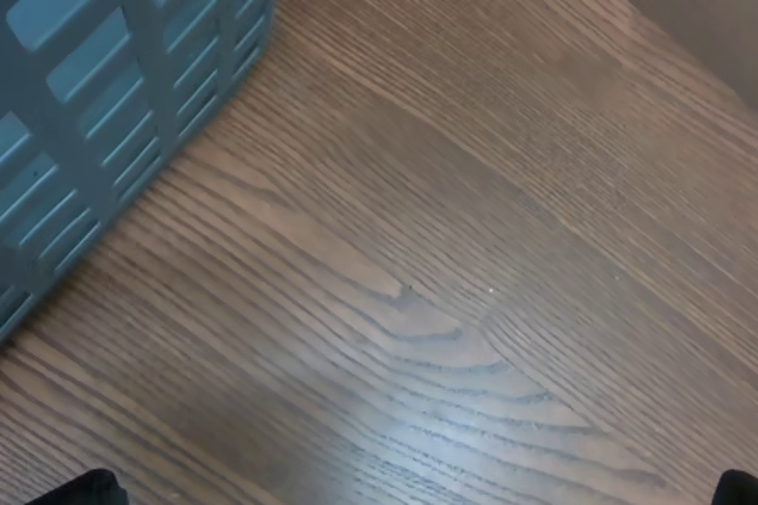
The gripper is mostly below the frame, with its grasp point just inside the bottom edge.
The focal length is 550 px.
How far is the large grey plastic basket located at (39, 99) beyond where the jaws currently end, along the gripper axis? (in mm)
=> Roughly 67 millimetres
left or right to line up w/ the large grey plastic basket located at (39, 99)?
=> Left
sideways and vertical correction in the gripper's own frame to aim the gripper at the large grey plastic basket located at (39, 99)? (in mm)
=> 87 millimetres left; 59 millimetres up
